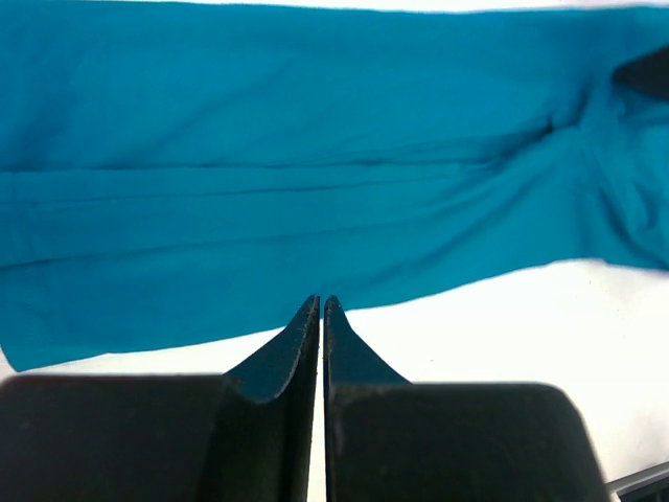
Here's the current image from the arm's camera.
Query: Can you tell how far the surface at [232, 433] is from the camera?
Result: about 3.9 centimetres
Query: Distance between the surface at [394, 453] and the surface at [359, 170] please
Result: about 24.9 centimetres
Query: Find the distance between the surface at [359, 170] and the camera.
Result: about 26.9 centimetres
